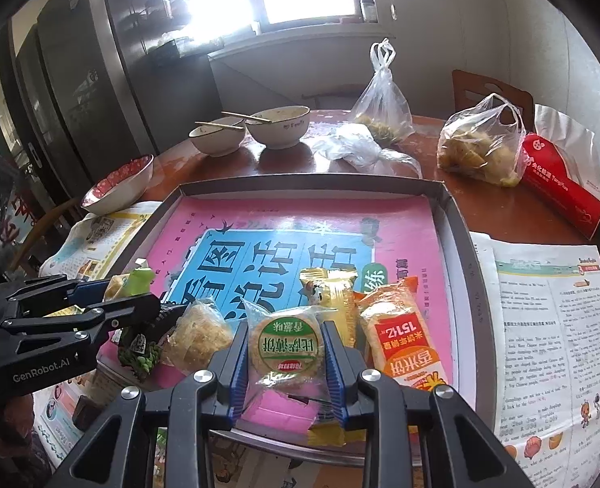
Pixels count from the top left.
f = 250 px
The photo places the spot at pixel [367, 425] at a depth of 0.061 metres.
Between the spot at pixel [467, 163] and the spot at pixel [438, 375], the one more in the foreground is the spot at pixel [438, 375].
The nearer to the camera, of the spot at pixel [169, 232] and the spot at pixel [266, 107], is the spot at pixel [169, 232].
